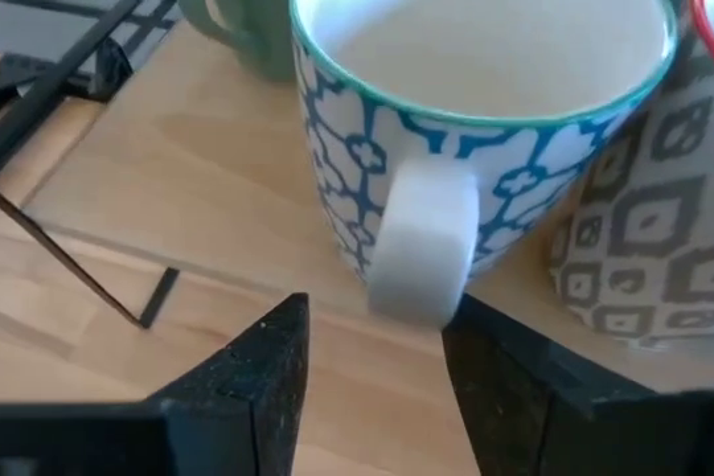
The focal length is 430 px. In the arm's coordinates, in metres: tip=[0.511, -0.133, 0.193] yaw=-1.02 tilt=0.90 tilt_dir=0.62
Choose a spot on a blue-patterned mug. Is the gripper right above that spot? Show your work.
Blue-patterned mug: at (426, 154)
Going straight down, the gripper lands at: (378, 311)
Offset right in the picture ≈ 0.009 m
Offset up in the picture ≈ 0.013 m
Picture right, in the arm's axes = (cos(yaw), sin(yaw)) = (cos(-1.02), sin(-1.02)) = (0.523, -0.852)
Picture up, in the arm's axes = (-sin(yaw), cos(yaw)) = (0.852, 0.523)
Move = offset right * picture right + offset up * picture up = 0.009 * (0.523, -0.852) + 0.013 * (0.852, 0.523) = (0.016, -0.001) m
Goal = tip + move = (0.511, -0.133) + (0.016, -0.001) = (0.527, -0.134) m
Length of the move = sqrt(0.016^2 + (-0.001)^2) = 0.016 m
Lined up (within 0.02 m)? 0.016 < 0.02, so yes
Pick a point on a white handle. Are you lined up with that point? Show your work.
White handle: at (418, 275)
Going straight down, the gripper lands at: (378, 311)
Offset right in the picture ≈ 0.007 m
Offset up in the picture ≈ -0.008 m (as if seen from straight overhead; perspective puts the point's pixel above the landing spot)
Picture right, in the arm's axes = (cos(yaw), sin(yaw)) = (cos(-1.02), sin(-1.02)) = (0.523, -0.852)
Picture up, in the arm's axes = (-sin(yaw), cos(yaw)) = (0.852, 0.523)
Move = offset right * picture right + offset up * picture up = 0.007 * (0.523, -0.852) + (-0.008) * (0.852, 0.523) = (-0.003, -0.010) m
Goal = tip + move = (0.511, -0.133) + (-0.003, -0.010) = (0.508, -0.143) m
Length of the move = sqrt((-0.003)^2 + (-0.010)^2) = 0.010 m
Lined up (within 0.02 m)? 0.010 < 0.02, so yes
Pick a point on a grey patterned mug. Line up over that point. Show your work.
Grey patterned mug: at (656, 246)
Going straight down, the gripper lands at: (378, 311)
Offset right in the picture ≈ 0.075 m
Offset up in the picture ≈ 0.016 m
Picture right, in the arm's axes = (cos(yaw), sin(yaw)) = (cos(-1.02), sin(-1.02)) = (0.523, -0.852)
Picture up, in the arm's axes = (-sin(yaw), cos(yaw)) = (0.852, 0.523)
Move = offset right * picture right + offset up * picture up = 0.075 * (0.523, -0.852) + 0.016 * (0.852, 0.523) = (0.053, -0.056) m
Goal = tip + move = (0.511, -0.133) + (0.053, -0.056) = (0.564, -0.189) m
Length of the move = sqrt(0.053^2 + (-0.056)^2) = 0.077 m
Lined up to begin with (within 0.02 m)? 0.077 >= 0.02, so no
